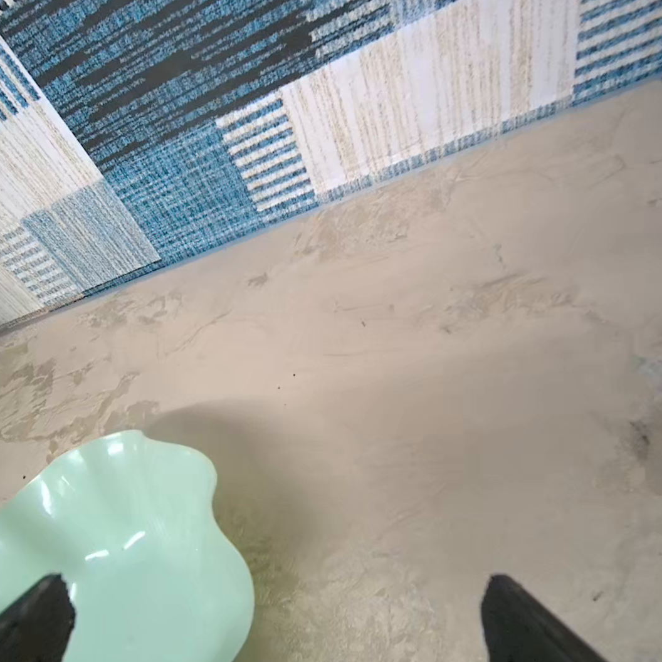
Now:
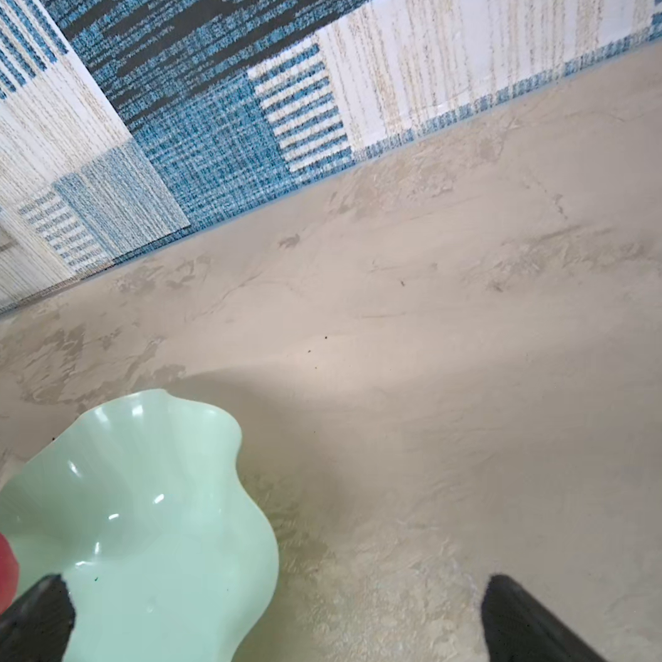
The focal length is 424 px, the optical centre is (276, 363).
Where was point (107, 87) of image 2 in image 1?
[78, 131]
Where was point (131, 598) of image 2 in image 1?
[109, 638]
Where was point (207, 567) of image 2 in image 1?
[185, 602]
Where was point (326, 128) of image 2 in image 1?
[291, 173]
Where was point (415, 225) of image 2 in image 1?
[374, 268]
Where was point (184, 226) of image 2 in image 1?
[155, 260]
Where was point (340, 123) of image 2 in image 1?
[303, 168]
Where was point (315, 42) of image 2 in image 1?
[279, 97]
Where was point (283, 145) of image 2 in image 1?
[250, 187]
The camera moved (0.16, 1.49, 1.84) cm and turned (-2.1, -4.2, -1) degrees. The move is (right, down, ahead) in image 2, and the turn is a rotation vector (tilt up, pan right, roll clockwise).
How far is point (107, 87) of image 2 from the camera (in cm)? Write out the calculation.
In image 1: (78, 131)
Lens distortion: small, but non-square pixels can throw off triangulation
Depth ≈ 42.0 cm
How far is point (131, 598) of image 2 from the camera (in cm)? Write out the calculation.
In image 1: (109, 638)
Lens distortion: small, but non-square pixels can throw off triangulation
Depth ≈ 27.5 cm
